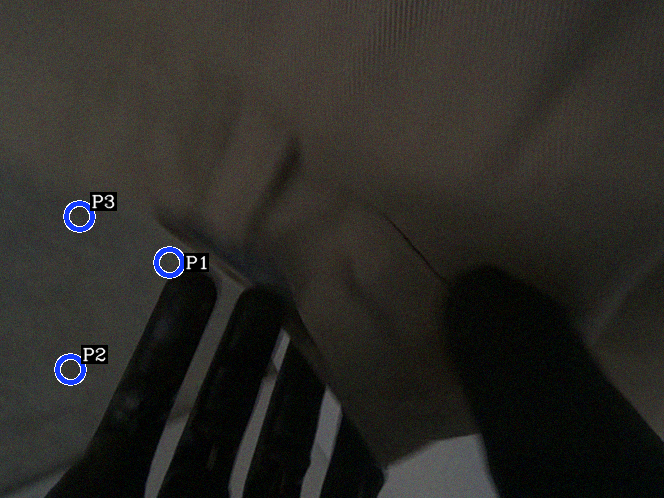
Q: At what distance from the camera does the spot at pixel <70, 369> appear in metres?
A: approximately 0.720 m
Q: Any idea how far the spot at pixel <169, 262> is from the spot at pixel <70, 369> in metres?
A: approximately 0.207 m
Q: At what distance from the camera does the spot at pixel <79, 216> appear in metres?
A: approximately 0.634 m
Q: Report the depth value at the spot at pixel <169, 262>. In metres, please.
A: approximately 0.725 m
